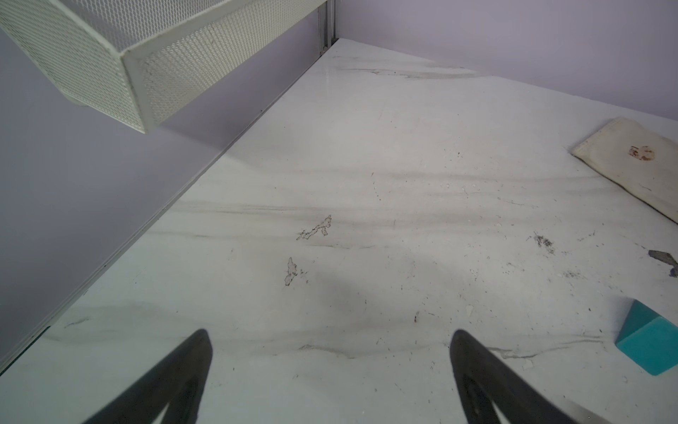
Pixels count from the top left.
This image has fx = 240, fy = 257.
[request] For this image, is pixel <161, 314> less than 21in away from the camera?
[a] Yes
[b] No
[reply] [a] Yes
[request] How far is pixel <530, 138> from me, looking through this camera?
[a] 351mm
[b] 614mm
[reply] [a] 351mm
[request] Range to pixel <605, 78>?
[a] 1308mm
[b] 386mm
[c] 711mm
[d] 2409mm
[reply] [b] 386mm
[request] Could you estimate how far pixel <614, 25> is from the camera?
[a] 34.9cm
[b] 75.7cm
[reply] [a] 34.9cm
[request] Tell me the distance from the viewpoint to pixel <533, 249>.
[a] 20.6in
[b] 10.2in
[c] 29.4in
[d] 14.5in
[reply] [b] 10.2in
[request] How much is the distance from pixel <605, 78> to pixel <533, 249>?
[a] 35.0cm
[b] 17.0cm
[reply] [a] 35.0cm
